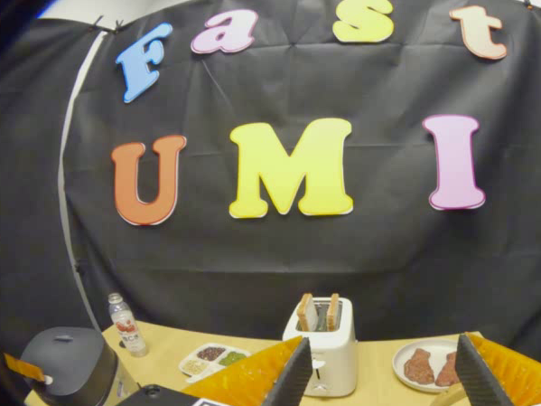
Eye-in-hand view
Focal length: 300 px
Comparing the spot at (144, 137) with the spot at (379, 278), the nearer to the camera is the spot at (379, 278).
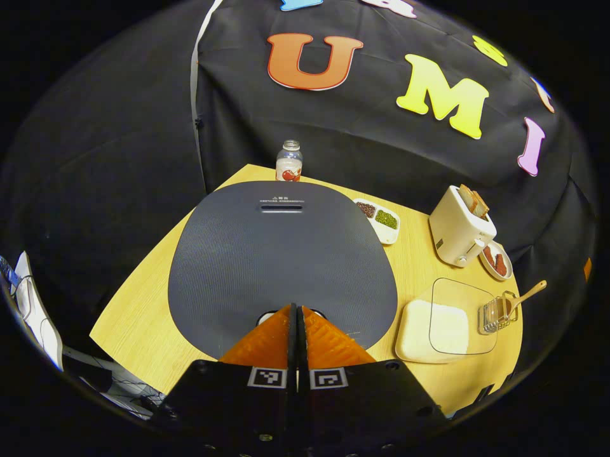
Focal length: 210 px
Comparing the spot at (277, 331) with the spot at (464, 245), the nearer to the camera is the spot at (277, 331).
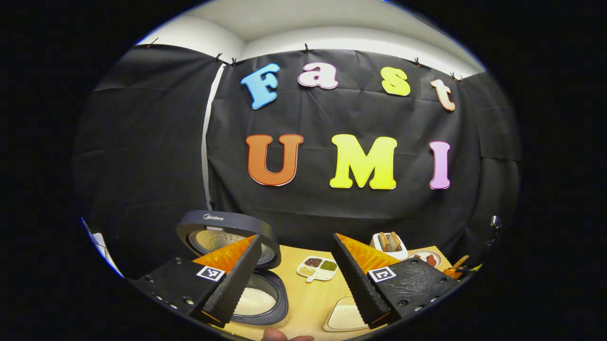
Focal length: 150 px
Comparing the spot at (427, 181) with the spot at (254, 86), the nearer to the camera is the spot at (427, 181).
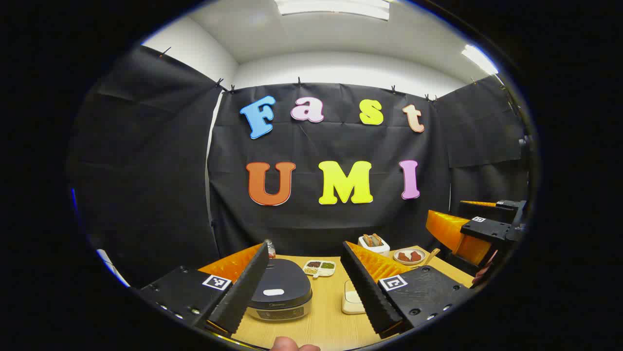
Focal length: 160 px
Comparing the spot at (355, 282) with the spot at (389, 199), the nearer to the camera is the spot at (355, 282).
